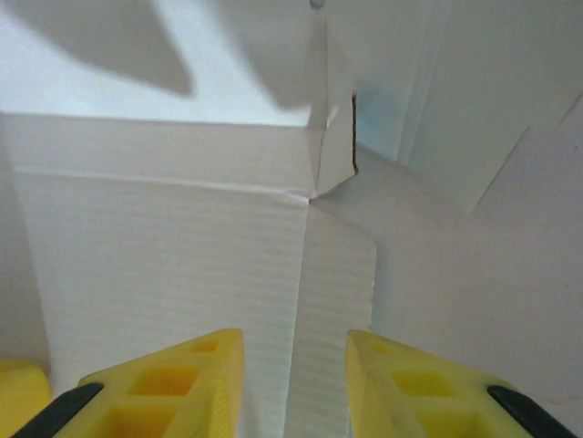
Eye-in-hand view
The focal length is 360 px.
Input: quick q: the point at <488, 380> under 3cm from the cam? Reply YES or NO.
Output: NO
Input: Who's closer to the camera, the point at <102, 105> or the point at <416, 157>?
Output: point at <416, 157>
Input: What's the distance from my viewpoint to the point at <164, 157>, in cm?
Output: 14
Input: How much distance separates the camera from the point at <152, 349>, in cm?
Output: 13
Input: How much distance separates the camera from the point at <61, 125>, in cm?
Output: 15
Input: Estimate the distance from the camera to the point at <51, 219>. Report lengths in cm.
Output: 14
